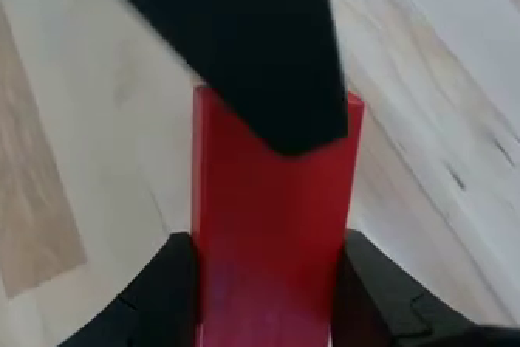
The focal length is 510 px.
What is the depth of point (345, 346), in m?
0.071
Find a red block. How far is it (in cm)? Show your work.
Location: (271, 199)
Opposite edges: (200, 267), (335, 272)
Apparent size = √((335 − 200)² + (272 − 267)²) = 135 px
True size ≈ 2.3 cm
Depth = focal length × true size ÷ apparent size = 510 × 2.3 ÷ 135 = 8.7 cm
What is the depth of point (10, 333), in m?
0.250
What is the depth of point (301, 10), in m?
0.064
